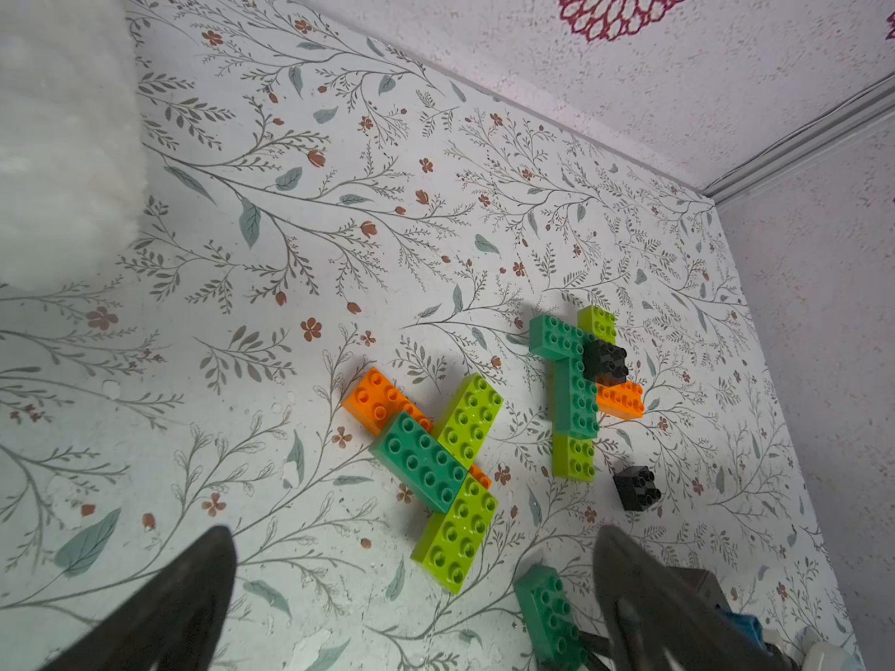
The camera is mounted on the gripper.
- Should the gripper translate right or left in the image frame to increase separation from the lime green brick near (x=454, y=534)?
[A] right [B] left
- B
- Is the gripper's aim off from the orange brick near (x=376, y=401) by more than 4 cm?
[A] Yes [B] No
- A
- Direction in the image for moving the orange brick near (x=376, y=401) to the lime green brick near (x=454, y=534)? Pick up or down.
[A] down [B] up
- A
